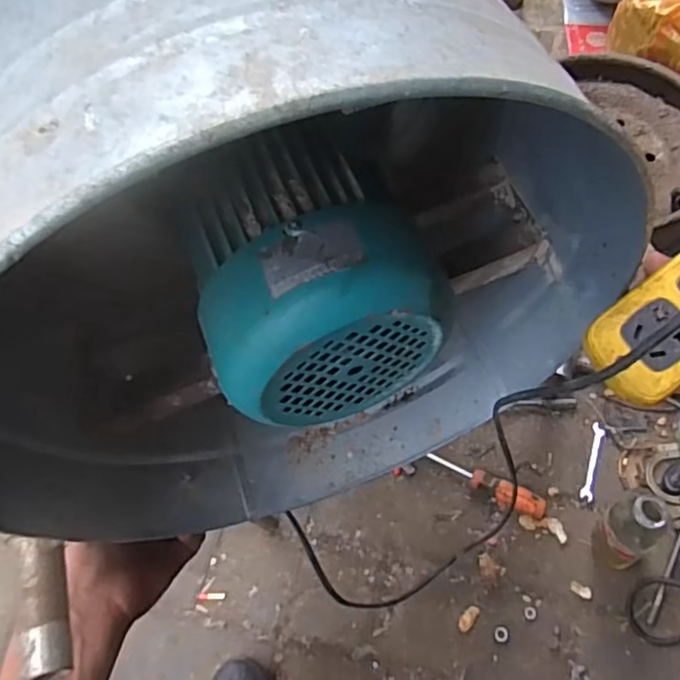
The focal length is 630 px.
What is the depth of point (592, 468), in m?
0.898
